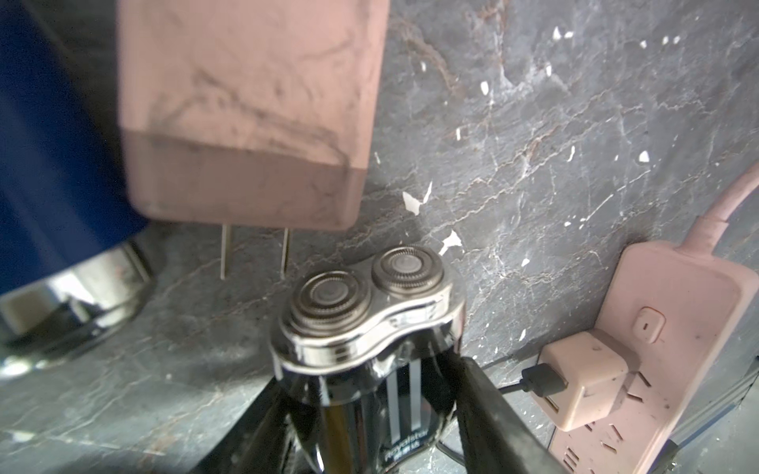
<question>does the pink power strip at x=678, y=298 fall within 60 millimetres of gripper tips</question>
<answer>no</answer>
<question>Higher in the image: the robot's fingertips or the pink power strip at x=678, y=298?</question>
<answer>the pink power strip at x=678, y=298</answer>
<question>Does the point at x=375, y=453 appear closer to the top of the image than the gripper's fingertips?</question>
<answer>no</answer>
